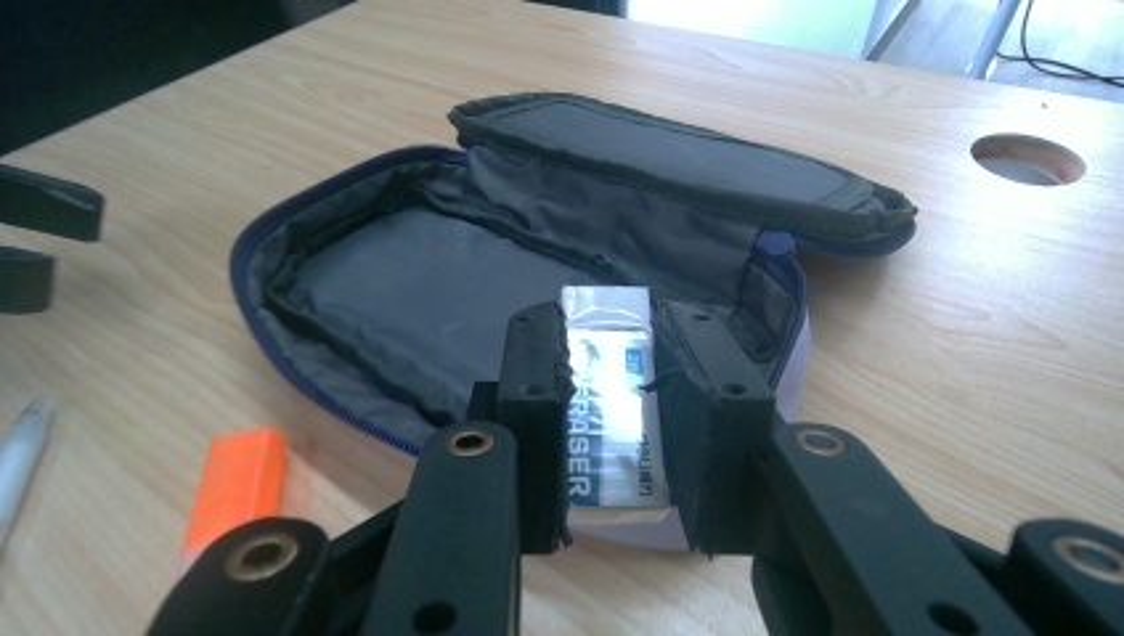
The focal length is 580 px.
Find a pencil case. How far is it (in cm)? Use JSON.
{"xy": [587, 192], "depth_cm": 25.8}
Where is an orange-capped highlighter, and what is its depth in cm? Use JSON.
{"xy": [245, 470], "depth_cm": 18.6}
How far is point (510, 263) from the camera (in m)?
0.258
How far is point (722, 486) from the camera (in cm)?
7.3
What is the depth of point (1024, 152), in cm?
31.2
